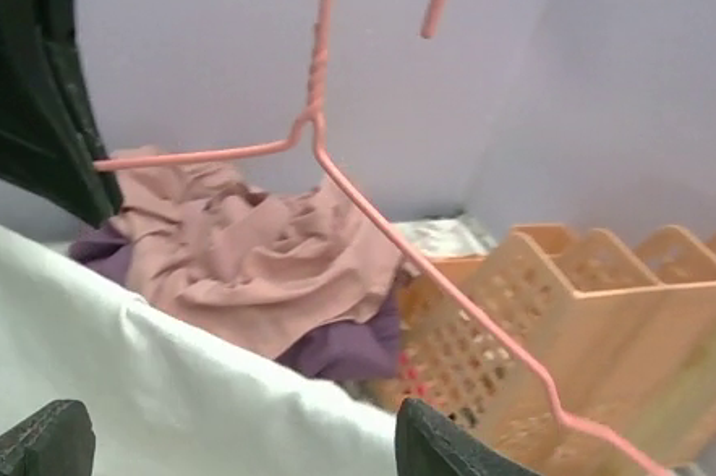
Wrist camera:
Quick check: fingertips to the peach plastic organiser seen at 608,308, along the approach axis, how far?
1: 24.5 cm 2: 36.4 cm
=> 1: 24.5 cm
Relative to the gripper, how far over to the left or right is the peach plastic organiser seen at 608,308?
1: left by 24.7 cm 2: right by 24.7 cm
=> 2: right by 24.7 cm
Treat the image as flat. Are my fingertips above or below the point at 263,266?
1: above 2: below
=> 2: below
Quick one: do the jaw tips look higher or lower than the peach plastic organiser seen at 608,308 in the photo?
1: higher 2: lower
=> 2: lower
